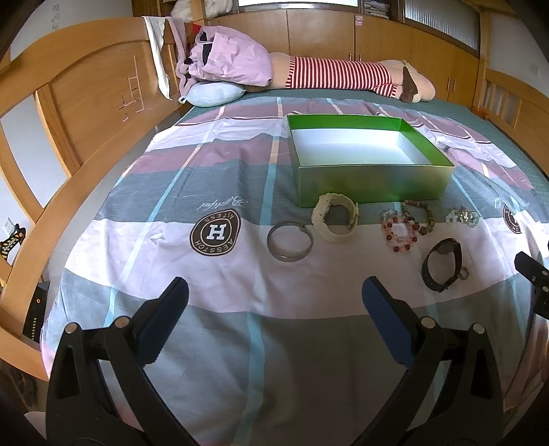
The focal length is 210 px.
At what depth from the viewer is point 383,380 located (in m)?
0.138

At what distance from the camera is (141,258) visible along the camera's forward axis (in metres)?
0.261

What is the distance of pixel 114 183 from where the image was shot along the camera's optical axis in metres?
0.427

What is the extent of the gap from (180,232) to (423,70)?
1.561 metres

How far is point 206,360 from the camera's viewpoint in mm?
168

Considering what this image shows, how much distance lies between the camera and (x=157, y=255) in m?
0.263

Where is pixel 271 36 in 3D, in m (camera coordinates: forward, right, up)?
(0.849, -0.015, 1.004)

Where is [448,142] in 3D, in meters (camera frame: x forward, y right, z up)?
(0.434, 0.516, 0.222)

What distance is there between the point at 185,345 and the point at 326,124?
450mm

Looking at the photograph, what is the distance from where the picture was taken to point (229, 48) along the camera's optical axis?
611 mm

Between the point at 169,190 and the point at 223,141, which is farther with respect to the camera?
the point at 223,141

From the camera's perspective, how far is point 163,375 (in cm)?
15.2

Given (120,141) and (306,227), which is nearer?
(306,227)

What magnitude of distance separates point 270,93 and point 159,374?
0.984 metres

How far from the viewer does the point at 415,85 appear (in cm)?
69.4

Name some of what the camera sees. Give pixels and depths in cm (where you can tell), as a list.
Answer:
- striped quilt [220,192]: 34.7 cm
- pale green bracelet [463,217]
- pink bead bracelet [400,230]
- blue pillow [214,94]: 69.7 cm
- empty green box [369,180]: 27.1 cm
- brown bead bracelet [419,215]

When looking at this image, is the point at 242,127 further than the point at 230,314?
Yes

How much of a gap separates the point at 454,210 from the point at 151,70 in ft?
3.059
